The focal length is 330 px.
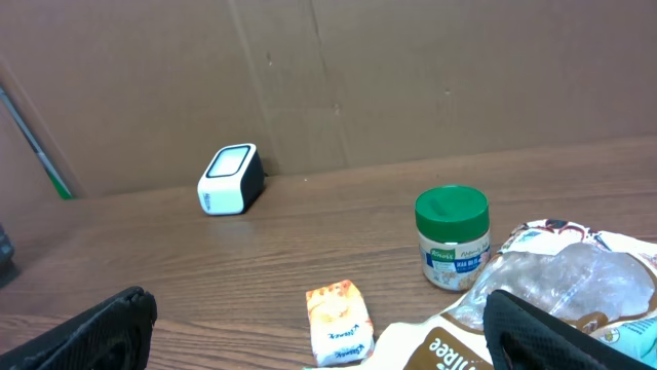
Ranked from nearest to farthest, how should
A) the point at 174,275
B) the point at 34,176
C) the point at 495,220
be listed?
1. the point at 495,220
2. the point at 174,275
3. the point at 34,176

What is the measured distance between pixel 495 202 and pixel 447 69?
23.0 centimetres

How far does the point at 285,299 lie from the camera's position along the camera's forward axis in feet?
1.208

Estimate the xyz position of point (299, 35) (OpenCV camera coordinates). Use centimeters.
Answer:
(-4.5, -25.1, 56.4)

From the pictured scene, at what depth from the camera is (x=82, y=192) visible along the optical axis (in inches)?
36.56

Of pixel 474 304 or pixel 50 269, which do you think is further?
pixel 50 269

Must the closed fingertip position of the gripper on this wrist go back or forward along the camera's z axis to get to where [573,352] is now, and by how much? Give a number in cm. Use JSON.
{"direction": "back", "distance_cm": 3.1}

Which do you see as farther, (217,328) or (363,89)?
(363,89)

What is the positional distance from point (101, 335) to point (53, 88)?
95.3 cm

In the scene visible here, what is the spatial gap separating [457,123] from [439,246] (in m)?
0.333

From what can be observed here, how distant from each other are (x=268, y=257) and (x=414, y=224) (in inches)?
7.84

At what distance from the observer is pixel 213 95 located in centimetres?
66.3

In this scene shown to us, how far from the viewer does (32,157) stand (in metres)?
0.946

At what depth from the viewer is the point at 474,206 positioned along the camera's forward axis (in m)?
0.299

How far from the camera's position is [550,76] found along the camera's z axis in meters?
0.502

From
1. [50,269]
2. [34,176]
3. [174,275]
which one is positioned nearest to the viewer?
[174,275]

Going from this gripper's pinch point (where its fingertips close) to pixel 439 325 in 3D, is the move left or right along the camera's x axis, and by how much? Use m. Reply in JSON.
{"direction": "right", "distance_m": 0.087}

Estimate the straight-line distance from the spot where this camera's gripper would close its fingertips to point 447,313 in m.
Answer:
0.207

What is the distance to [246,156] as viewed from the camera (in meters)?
0.609

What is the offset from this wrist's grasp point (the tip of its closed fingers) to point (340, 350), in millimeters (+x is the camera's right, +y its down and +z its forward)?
(12, 103, 178)

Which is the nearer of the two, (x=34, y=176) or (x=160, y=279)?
(x=160, y=279)

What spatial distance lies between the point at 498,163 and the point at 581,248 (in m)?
0.305

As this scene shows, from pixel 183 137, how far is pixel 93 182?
367mm

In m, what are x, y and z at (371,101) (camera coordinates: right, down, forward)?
(0.080, -0.145, 0.586)

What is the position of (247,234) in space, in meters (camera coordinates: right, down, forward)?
(-0.120, 0.079, 0.516)

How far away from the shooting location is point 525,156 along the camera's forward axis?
534mm

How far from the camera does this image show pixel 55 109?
80.5 centimetres
